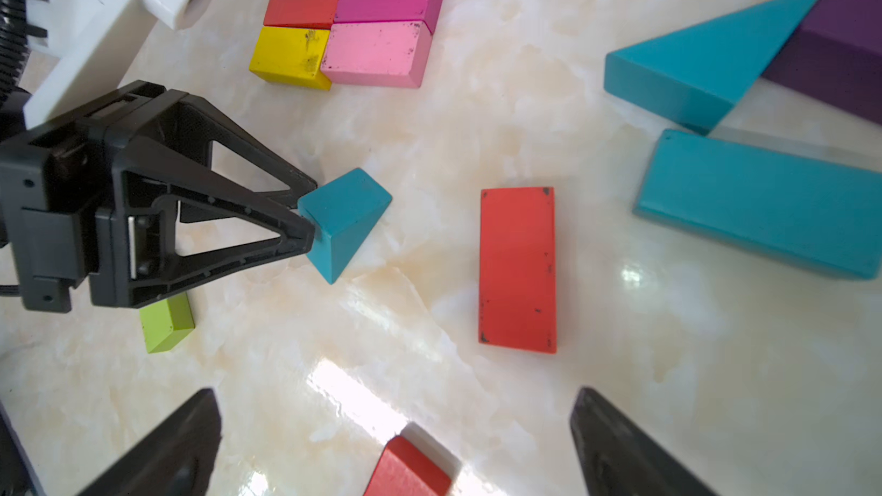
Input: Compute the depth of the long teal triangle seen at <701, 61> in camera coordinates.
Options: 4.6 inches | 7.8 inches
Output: 4.6 inches
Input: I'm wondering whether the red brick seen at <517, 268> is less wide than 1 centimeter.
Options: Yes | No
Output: No
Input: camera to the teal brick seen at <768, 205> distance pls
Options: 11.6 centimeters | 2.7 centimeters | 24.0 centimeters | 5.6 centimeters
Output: 11.6 centimeters
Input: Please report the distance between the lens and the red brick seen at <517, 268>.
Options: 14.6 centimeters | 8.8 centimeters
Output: 14.6 centimeters
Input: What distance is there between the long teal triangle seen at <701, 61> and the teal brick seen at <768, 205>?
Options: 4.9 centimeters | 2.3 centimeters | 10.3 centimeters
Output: 4.9 centimeters
